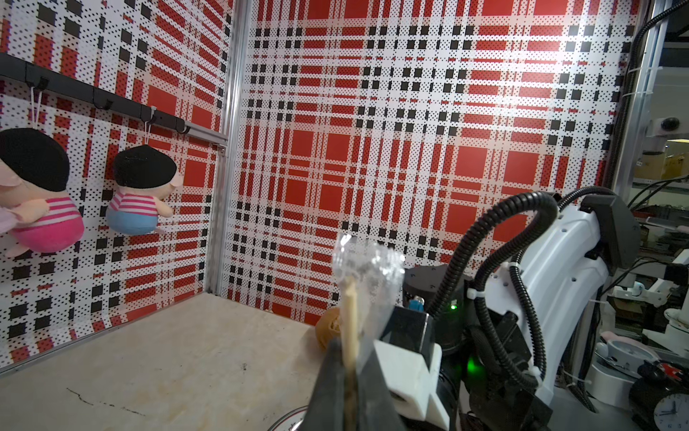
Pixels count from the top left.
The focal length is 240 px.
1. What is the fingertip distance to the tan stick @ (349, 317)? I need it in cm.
3.3 cm
